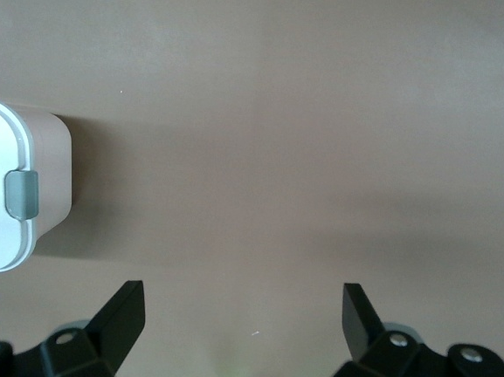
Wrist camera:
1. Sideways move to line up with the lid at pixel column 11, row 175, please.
About 31.0 centimetres to the left.
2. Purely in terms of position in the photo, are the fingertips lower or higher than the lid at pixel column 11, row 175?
In the photo, the fingertips appear lower than the lid at pixel column 11, row 175.
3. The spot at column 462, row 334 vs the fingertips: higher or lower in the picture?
In the picture, the spot at column 462, row 334 appears lower than the fingertips.
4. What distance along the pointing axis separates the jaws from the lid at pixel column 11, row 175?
It's 26.3 centimetres.
